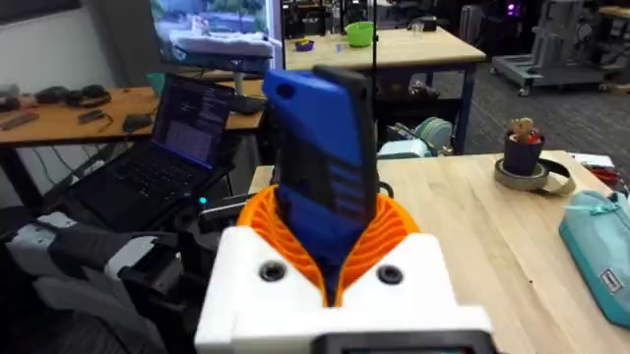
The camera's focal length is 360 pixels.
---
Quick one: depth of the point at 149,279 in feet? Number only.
1.1

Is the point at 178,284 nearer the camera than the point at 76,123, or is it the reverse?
point at 178,284

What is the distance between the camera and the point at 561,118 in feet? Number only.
9.5

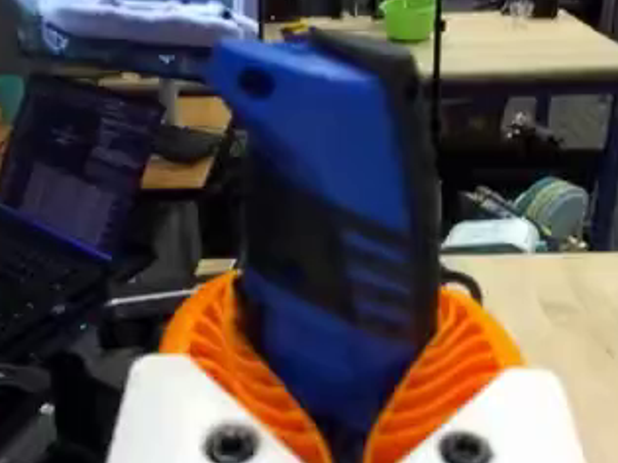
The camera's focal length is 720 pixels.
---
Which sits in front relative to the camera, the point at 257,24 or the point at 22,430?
point at 22,430

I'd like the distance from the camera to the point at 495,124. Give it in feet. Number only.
8.3

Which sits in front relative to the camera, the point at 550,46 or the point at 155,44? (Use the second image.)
point at 155,44

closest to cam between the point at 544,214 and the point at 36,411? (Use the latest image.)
point at 36,411

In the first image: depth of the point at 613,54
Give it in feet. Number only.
11.4

